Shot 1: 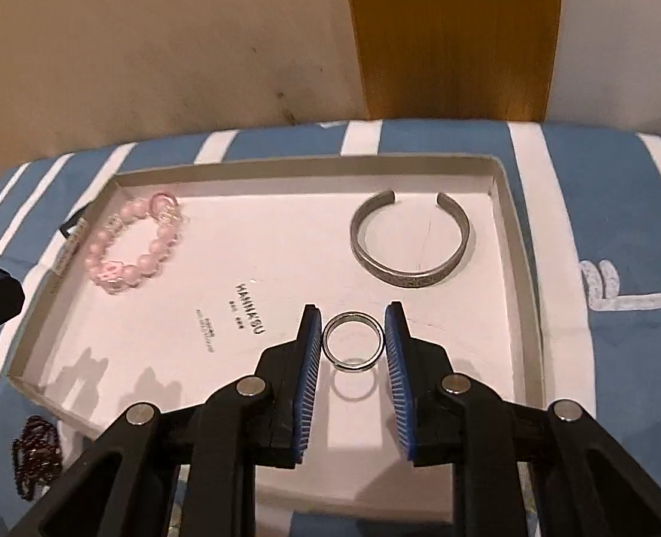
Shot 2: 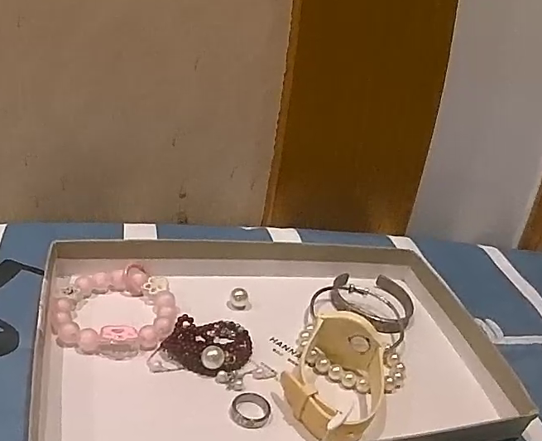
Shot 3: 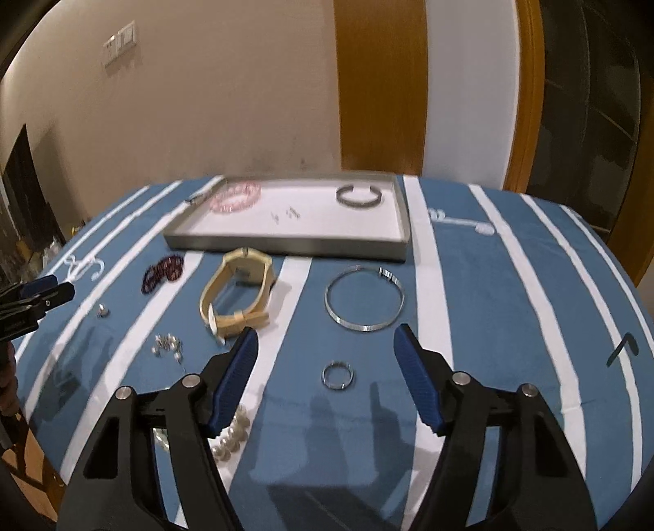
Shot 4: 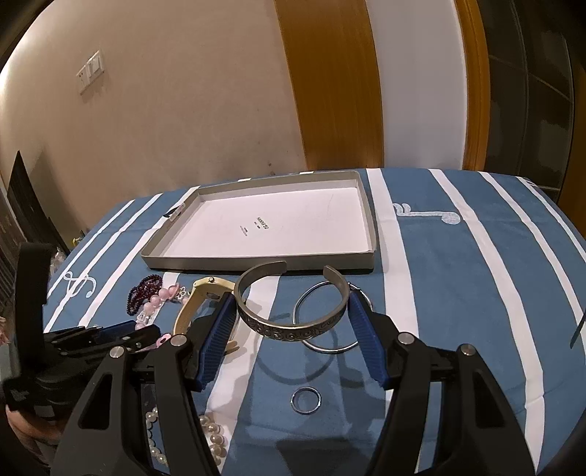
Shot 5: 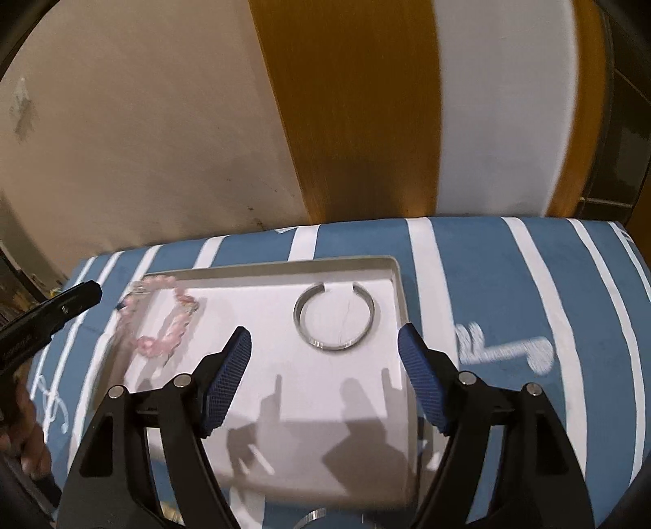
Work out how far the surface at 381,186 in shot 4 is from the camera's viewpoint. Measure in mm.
349
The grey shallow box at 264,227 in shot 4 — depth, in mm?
309
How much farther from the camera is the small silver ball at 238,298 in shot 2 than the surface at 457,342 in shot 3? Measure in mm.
172
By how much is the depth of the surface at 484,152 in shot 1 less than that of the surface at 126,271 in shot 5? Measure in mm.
81
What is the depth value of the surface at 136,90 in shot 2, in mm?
431
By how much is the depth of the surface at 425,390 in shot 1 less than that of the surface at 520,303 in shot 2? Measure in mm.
380
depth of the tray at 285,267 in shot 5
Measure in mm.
234
